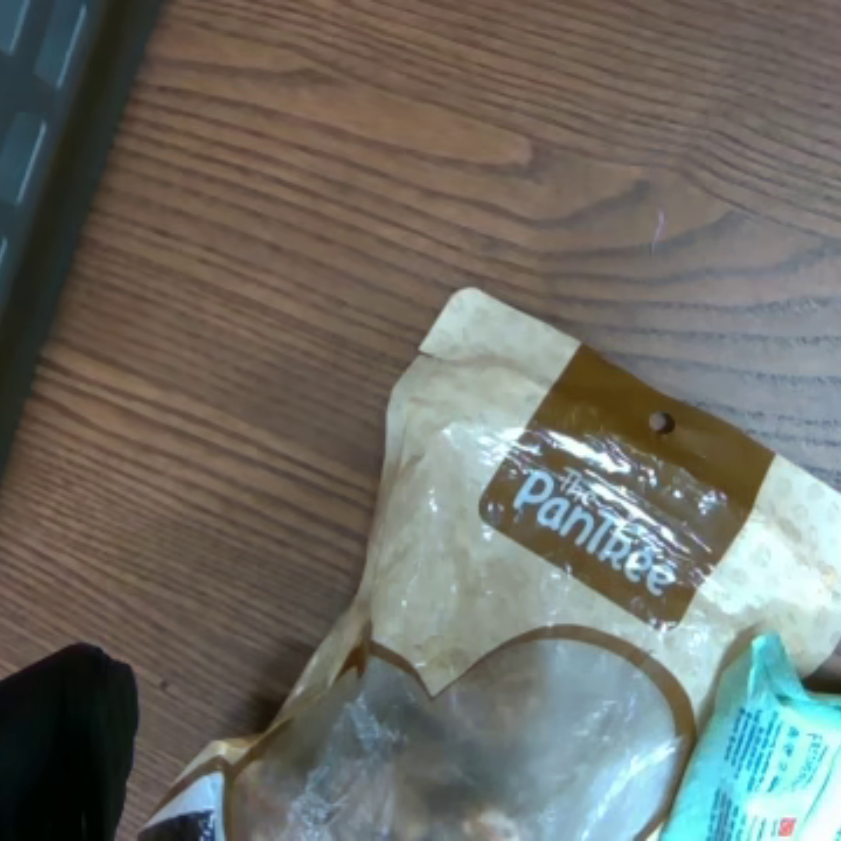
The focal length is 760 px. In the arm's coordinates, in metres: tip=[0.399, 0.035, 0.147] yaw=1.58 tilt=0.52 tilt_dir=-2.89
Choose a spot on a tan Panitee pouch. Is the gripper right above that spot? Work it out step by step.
Tan Panitee pouch: pixel (603, 538)
Where the gripper would land: (538, 557)
Offset right in the picture ≈ 0.018 m
Offset up in the picture ≈ 0.006 m
Picture right, in the arm's axes = (cos(yaw), sin(yaw)) = (cos(1.58), sin(1.58)) = (-0.009, 1.000)
Picture up, in the arm's axes = (-sin(yaw), cos(yaw)) = (-1.000, -0.009)
Move = offset right * picture right + offset up * picture up = 0.018 * (-0.009, 1.000) + 0.006 * (-1.000, -0.009) = (-0.006, 0.018) m
Target = tip + move = (0.399, 0.035) + (-0.006, 0.018) = (0.393, 0.053) m
Length of the move = sqrt((-0.006)^2 + 0.018^2) = 0.019 m
Lined up (within 0.02 m)? 0.019 < 0.02, so yes
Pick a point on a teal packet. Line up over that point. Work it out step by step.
Teal packet: pixel (769, 786)
Where the gripper would land: (538, 557)
Offset right in the picture ≈ 0.063 m
Offset up in the picture ≈ -0.059 m
Picture right, in the arm's axes = (cos(yaw), sin(yaw)) = (cos(1.58), sin(1.58)) = (-0.009, 1.000)
Picture up, in the arm's axes = (-sin(yaw), cos(yaw)) = (-1.000, -0.009)
Move = offset right * picture right + offset up * picture up = 0.063 * (-0.009, 1.000) + (-0.059) * (-1.000, -0.009) = (0.058, 0.064) m
Target = tip + move = (0.399, 0.035) + (0.058, 0.064) = (0.457, 0.099) m
Length of the move = sqrt(0.058^2 + 0.064^2) = 0.086 m
Already lined up (within 0.02 m)? 0.086 >= 0.02, so no
